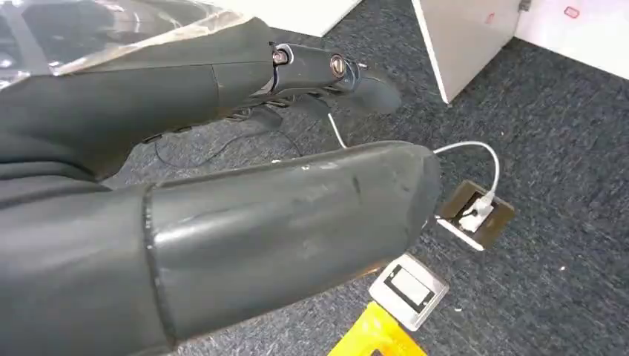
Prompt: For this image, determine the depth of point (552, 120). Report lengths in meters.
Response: ~0.705m

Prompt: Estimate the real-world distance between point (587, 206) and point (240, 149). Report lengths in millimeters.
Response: ~826mm

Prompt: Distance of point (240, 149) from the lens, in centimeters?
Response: ~91.9cm

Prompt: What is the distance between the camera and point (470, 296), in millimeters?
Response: ~608mm

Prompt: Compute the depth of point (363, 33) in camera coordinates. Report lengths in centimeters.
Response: ~97.0cm

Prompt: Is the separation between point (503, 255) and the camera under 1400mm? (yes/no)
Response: yes

